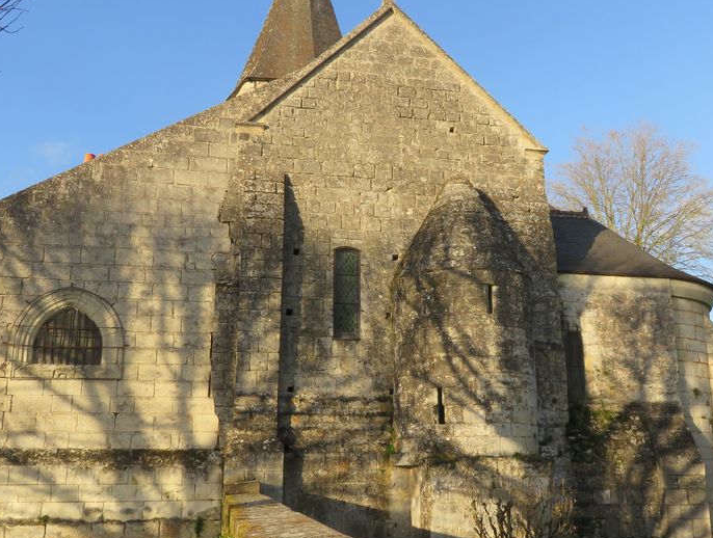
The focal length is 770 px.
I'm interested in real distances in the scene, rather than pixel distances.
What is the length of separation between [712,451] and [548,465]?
13.6 feet

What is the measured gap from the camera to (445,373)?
10.5m

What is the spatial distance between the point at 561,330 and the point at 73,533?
7.69m

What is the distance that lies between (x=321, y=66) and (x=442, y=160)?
8.14 feet

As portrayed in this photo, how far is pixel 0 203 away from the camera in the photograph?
10914mm

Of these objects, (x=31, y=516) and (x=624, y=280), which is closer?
(x=31, y=516)

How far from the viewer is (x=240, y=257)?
36.5 feet

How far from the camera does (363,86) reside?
1248 cm

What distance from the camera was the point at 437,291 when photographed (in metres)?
10.9

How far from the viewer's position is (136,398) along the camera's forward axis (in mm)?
10752

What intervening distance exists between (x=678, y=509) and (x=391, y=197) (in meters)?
6.25

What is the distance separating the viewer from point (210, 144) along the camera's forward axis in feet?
38.6

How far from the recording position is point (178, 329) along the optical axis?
11078 mm

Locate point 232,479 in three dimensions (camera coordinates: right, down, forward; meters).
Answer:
(-1.64, 2.78, 10.23)

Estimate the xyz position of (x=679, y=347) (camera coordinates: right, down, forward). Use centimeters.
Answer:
(532, 129, 1291)

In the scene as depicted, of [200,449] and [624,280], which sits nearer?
[200,449]

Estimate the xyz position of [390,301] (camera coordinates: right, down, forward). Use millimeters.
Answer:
(510, 492, 11738)

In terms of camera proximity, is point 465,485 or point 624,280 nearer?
point 465,485

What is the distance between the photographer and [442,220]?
37.9ft

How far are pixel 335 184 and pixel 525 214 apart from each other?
319 centimetres

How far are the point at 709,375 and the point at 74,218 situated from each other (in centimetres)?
1060
